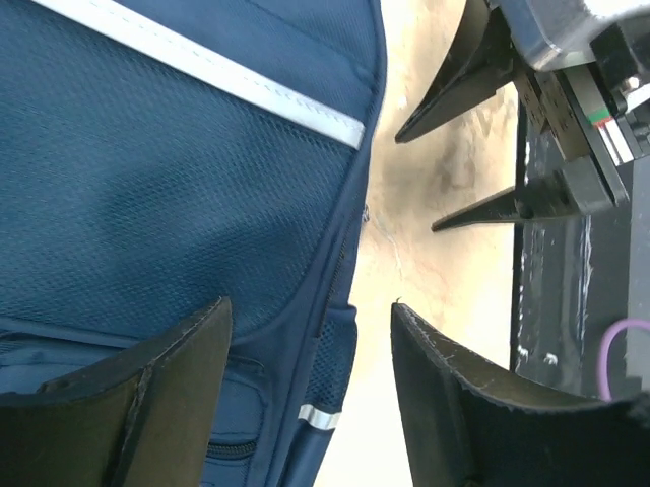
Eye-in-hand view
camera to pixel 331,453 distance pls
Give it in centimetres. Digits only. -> 29.1
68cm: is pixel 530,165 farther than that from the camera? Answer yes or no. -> No.
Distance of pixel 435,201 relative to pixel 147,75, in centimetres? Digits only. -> 24.1
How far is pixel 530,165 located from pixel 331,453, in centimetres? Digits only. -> 28.4
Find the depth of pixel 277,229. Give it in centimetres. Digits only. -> 15.0
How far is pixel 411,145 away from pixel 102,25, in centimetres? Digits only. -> 23.9
